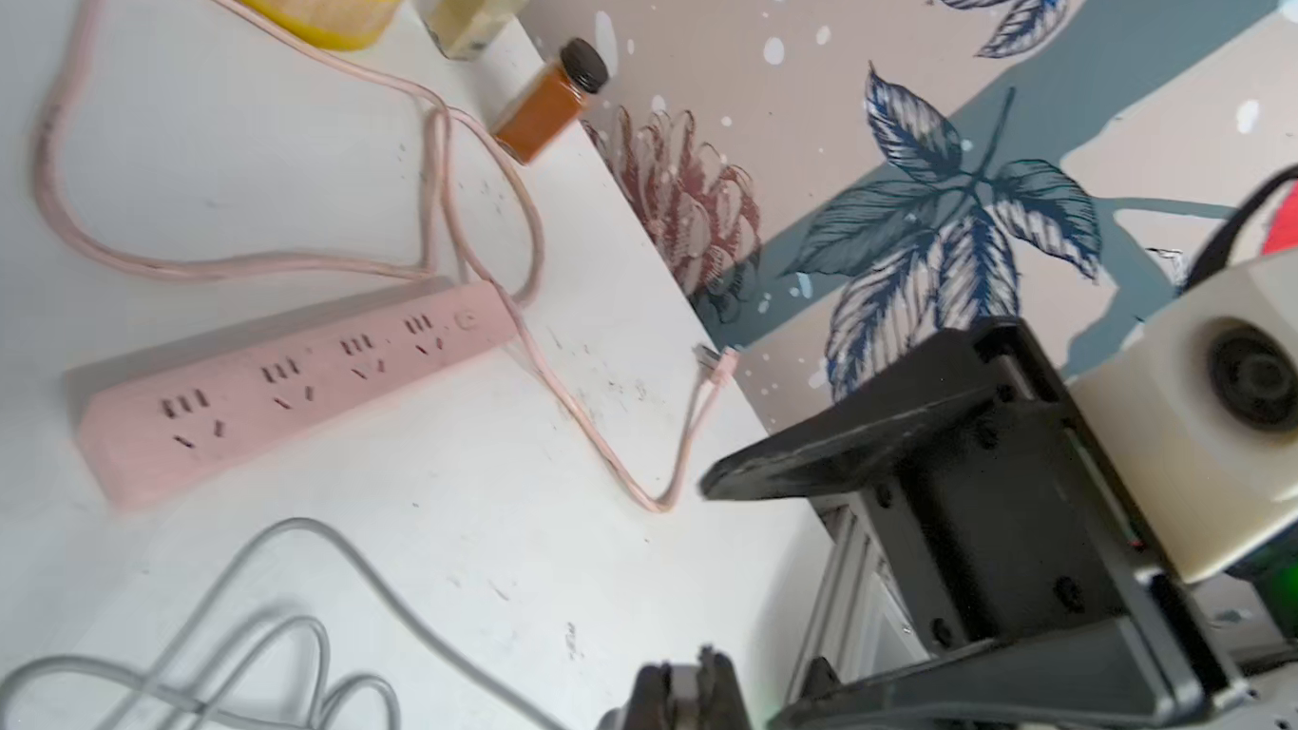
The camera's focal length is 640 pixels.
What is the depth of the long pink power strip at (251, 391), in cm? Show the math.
Physical size: about 22.0 cm
Opposite edges: (87, 464), (488, 286)
Size in the image = sqrt((488 - 87)^2 + (464 - 286)^2) = 439 px
Depth = focal length * physical size / size in the image = 640 * 22.0 / 439 = 32.1 cm
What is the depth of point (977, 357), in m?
0.170
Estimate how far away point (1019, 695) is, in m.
0.137
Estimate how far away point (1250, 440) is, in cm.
12.0
